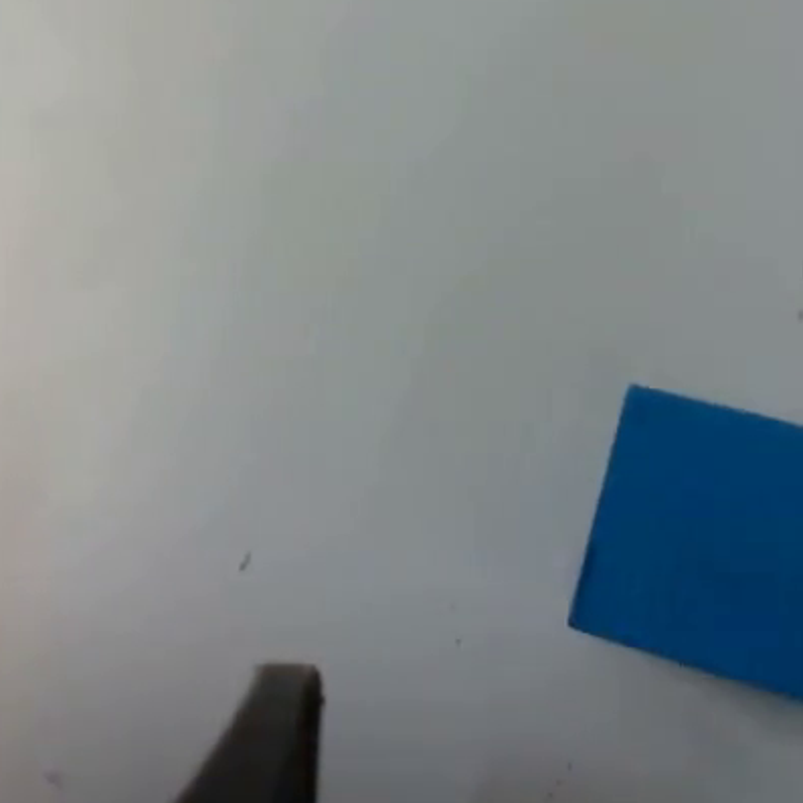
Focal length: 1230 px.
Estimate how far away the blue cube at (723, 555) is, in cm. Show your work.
True size ≈ 5.1 cm
Endpoints: (696, 666), (759, 415)
Size in pixels = √((759 − 696)² + (666 − 415)²) = 259 px
Depth = focal length × true size ÷ size in pixels = 1230 × 5.1 ÷ 259 = 24.2 cm
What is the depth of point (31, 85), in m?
0.37
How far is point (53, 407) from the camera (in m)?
0.35
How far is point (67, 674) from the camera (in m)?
0.33
